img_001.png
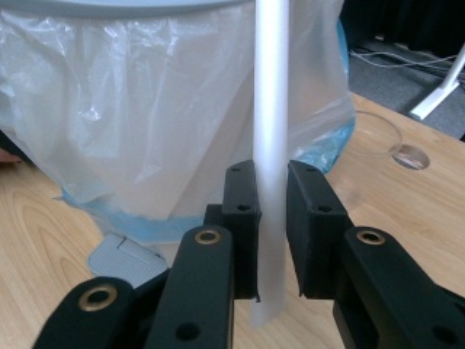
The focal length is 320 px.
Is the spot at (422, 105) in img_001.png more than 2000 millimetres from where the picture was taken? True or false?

False

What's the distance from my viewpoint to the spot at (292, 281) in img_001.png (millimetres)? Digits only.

293

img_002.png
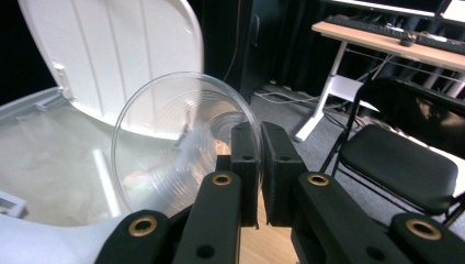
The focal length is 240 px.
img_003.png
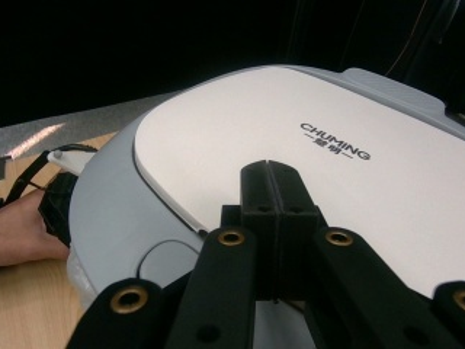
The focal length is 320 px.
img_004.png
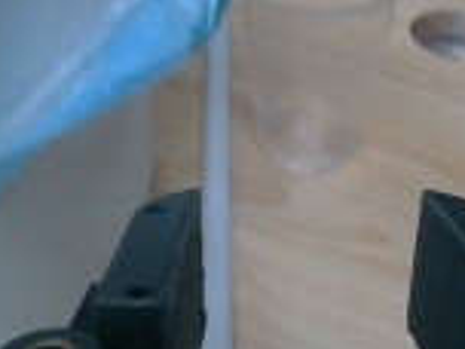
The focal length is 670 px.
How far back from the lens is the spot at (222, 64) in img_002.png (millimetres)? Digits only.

1627

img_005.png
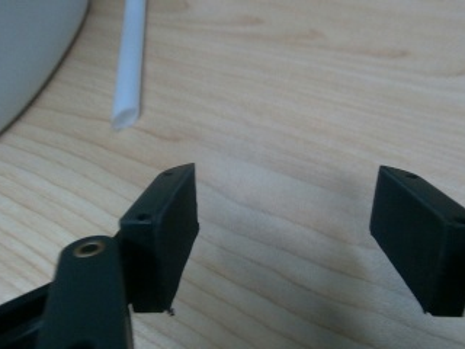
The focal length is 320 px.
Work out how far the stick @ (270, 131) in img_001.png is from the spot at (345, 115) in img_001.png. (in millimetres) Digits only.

127

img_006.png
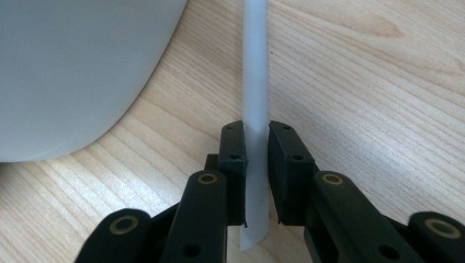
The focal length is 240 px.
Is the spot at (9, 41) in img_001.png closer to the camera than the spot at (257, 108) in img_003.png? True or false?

True

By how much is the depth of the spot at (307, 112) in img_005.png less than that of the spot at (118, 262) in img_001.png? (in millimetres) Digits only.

124

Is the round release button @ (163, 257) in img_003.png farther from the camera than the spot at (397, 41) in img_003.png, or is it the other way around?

spot at (397, 41) in img_003.png

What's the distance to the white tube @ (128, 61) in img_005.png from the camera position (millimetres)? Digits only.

169

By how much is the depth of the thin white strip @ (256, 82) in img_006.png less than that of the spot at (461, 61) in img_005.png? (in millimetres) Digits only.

59

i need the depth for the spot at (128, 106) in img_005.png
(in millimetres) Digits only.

152

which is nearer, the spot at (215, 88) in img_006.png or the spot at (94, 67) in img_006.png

spot at (94, 67) in img_006.png

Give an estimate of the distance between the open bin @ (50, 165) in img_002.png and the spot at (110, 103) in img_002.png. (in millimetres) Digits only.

111

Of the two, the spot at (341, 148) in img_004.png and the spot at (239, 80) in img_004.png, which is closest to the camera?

spot at (341, 148) in img_004.png

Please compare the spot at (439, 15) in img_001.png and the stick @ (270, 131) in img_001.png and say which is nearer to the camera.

stick @ (270, 131) in img_001.png

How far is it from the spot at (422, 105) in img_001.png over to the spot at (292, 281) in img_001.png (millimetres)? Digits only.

1564

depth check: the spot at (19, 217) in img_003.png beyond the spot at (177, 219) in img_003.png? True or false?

True

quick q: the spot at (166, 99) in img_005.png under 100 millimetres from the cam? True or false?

False

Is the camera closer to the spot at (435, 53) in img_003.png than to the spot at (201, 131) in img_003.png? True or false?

False

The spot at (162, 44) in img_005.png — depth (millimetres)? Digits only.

186

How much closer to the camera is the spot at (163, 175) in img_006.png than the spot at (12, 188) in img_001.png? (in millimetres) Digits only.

251

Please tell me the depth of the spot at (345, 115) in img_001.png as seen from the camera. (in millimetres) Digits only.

205

